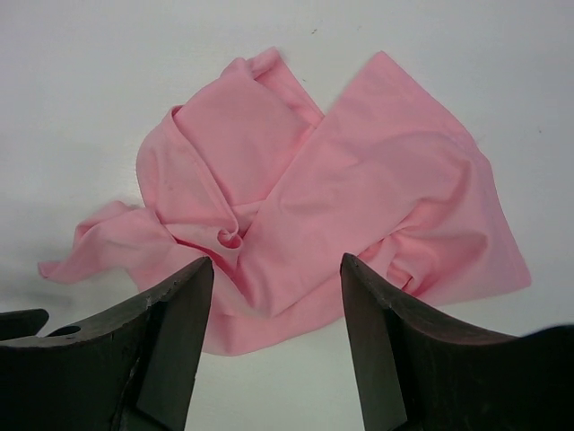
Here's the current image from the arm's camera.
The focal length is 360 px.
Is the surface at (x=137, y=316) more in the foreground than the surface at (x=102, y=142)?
Yes
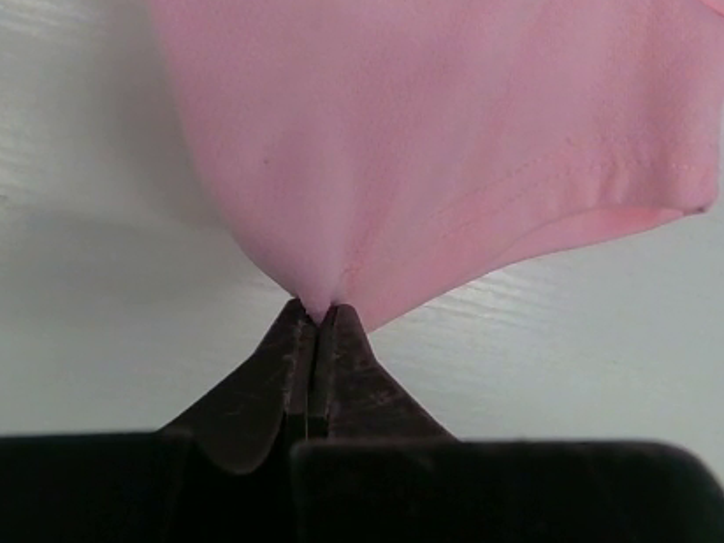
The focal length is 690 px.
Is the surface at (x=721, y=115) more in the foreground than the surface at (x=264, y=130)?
No
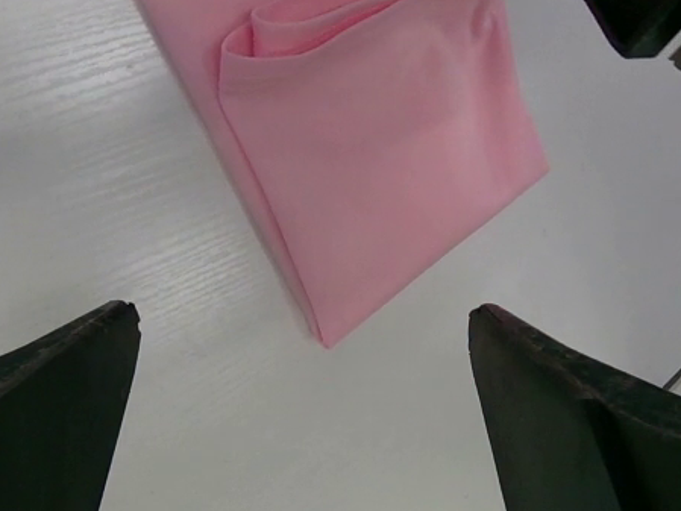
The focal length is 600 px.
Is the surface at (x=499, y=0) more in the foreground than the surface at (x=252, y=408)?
No
